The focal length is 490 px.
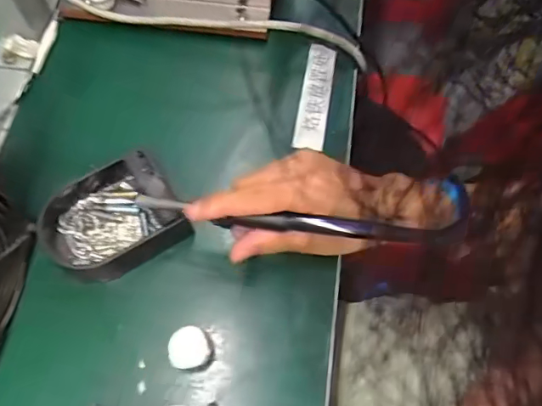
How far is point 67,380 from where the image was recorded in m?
0.36

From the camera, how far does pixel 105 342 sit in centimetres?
37.4

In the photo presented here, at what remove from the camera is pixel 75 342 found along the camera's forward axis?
36.8 centimetres

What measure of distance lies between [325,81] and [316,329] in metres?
0.22

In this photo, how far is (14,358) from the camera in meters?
0.35

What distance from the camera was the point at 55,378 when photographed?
359 millimetres

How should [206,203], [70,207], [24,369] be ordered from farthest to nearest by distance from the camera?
[70,207]
[24,369]
[206,203]

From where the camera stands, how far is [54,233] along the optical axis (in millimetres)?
379

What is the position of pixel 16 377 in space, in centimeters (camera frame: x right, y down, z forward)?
(-18.0, 12.4, 35.0)

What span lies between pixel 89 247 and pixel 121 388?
0.11 meters

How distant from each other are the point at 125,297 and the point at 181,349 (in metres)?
0.07

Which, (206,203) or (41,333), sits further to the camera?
(41,333)

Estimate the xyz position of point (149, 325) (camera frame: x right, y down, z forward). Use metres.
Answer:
(-0.094, 0.095, 0.382)

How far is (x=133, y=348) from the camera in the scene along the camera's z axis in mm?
378

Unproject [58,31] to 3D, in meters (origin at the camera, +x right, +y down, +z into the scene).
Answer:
(-0.204, -0.165, 0.473)

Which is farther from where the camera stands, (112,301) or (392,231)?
(112,301)

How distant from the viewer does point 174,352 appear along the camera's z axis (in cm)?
33.5

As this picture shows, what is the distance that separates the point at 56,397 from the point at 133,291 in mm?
90

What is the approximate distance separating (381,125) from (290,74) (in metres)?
0.24

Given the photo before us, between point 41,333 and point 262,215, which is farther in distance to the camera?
point 41,333

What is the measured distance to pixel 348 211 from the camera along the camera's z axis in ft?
1.07

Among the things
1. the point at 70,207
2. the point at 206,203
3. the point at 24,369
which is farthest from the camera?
the point at 70,207

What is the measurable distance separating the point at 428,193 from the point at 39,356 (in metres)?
0.30
